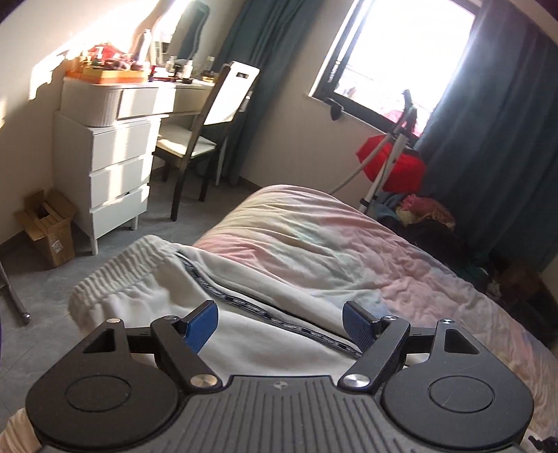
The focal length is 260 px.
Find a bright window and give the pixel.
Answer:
[400,52]

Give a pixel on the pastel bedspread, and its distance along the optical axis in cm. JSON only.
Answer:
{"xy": [331, 244], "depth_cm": 60.0}

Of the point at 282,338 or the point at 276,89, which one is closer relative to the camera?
the point at 282,338

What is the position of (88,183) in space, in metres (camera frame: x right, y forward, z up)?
(-0.775, 0.807, 0.238)

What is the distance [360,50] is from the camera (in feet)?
4.736

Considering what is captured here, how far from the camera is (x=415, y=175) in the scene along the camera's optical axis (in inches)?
50.85

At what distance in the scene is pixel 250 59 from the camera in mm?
1495

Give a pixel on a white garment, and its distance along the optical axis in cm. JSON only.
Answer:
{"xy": [243, 303], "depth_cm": 34.2}

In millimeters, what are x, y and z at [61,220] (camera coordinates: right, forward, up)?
(-980, 839, 103)

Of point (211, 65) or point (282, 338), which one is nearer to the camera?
point (282, 338)

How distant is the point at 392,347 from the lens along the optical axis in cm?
7.6

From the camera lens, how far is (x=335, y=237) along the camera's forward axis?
0.624 m

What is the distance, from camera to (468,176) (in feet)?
4.540

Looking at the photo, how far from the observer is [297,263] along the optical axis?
0.506 m

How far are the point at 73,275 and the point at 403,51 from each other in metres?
2.404

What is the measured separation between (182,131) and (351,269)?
143.2cm

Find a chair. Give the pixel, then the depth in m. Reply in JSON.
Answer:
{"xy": [209, 122], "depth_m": 1.181}

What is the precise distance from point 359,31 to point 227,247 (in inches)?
74.80

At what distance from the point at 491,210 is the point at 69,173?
251.1cm

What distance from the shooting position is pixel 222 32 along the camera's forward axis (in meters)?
1.396
